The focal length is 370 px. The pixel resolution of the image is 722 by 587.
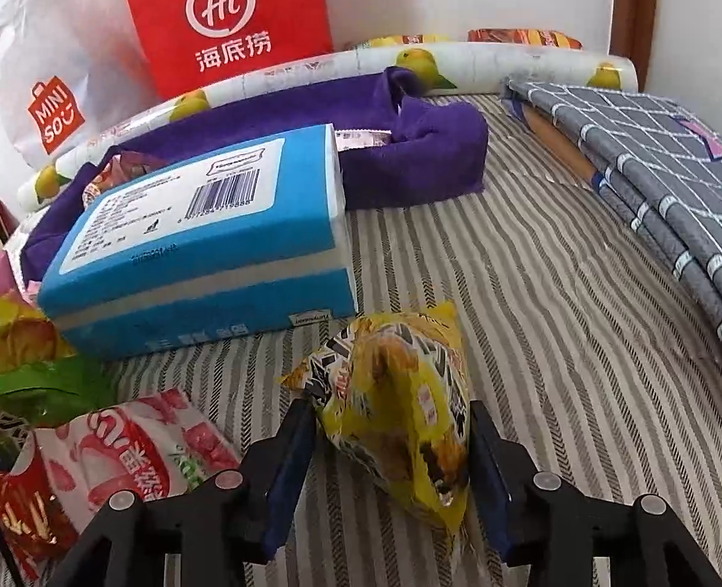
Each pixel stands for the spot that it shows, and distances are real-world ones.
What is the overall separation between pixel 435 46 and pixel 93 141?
421 mm

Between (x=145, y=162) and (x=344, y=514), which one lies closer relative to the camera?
(x=344, y=514)

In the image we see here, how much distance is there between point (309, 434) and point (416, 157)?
0.155 metres

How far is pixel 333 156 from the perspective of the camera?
0.153 meters

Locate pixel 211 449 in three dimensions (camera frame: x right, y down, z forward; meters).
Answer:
(-0.055, 0.056, 0.119)

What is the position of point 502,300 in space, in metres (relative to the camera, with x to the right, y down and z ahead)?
(0.063, 0.003, 0.158)

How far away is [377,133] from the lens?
25.6cm

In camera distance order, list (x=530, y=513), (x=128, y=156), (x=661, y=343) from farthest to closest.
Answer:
(x=128, y=156), (x=661, y=343), (x=530, y=513)

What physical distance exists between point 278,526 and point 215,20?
1.545 feet

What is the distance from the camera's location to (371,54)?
1.103ft

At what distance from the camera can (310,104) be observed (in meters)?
0.346

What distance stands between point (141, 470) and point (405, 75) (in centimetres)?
37.3

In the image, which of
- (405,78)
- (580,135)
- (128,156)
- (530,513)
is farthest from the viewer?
(405,78)

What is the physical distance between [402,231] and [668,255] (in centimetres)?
15.0

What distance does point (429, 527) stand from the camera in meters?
0.099

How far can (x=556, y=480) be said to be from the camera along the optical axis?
0.224 feet

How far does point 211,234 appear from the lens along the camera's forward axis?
0.413ft

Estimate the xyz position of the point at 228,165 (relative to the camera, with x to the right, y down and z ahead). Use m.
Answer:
(-0.062, -0.059, 0.158)

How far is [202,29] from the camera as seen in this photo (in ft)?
1.075

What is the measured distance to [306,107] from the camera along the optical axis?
347 mm

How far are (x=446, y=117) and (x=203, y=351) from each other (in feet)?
0.604

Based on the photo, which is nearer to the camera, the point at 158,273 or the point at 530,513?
the point at 530,513
